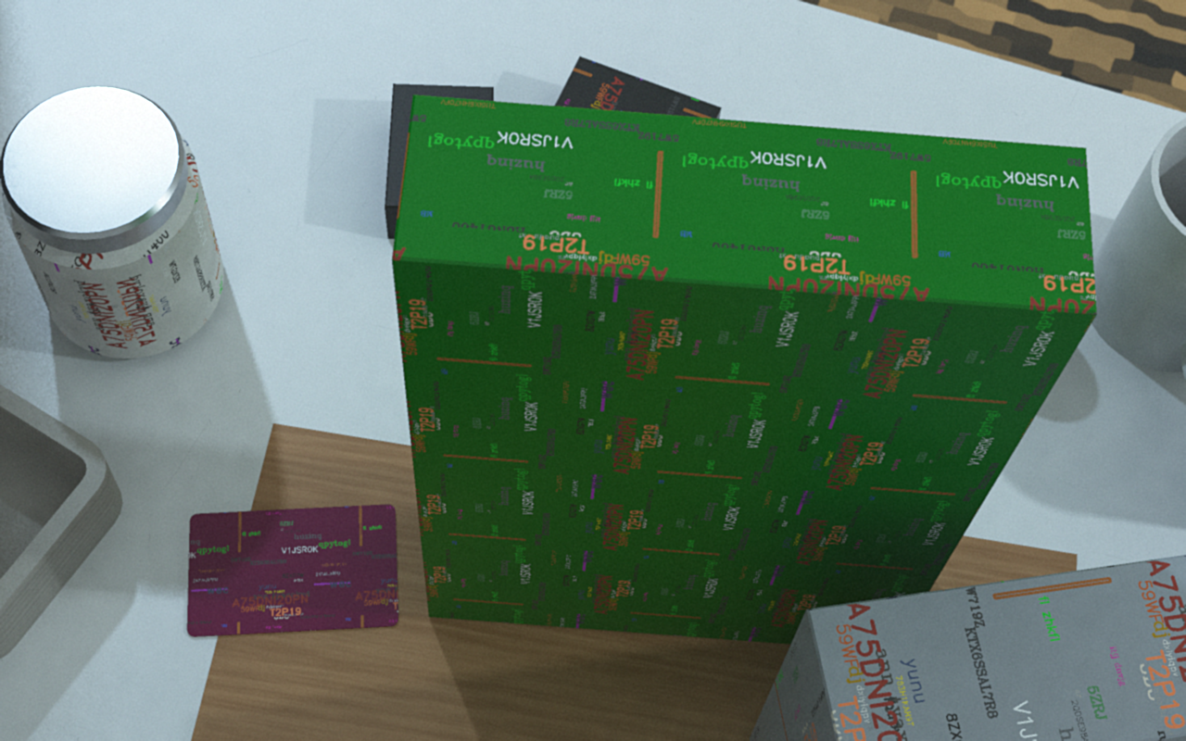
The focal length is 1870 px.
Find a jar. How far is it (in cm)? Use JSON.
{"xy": [112, 220], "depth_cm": 72.9}
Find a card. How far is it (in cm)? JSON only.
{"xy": [292, 571], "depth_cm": 77.8}
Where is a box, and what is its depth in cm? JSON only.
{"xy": [717, 357], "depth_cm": 54.6}
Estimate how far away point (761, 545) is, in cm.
67.6
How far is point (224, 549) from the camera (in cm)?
78.1
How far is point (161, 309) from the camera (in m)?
0.79
